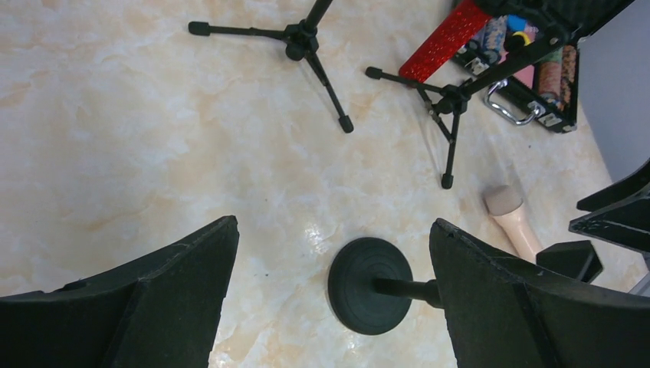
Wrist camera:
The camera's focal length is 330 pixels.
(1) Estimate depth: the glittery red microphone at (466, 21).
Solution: I'd estimate 14.6 inches.
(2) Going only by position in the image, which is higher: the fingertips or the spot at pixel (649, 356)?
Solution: In the image, the fingertips appear higher than the spot at pixel (649, 356).
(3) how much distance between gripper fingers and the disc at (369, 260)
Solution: Around 9.7 inches, I'd say.
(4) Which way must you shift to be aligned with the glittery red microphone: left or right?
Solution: My answer: right.
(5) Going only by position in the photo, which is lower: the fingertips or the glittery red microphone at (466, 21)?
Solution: The fingertips are lower in the photo.
